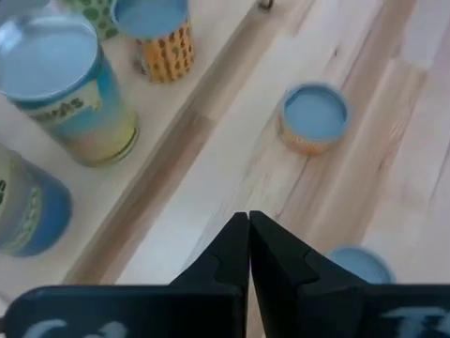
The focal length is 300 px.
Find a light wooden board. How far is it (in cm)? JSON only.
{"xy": [100, 187], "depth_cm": 25.1}
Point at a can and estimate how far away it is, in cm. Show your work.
Location: (44, 62)
Edges: (35, 121), (101, 47)
Size in the image = sqrt((101 - 35)^2 + (121 - 47)^2) = 99 px
True size: about 6.1 cm
Distance = focal length * true size / size in the image = 300 * 6.1 / 99 = 18.5 cm
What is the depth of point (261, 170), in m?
0.31
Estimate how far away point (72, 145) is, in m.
0.22
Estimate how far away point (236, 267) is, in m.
0.07
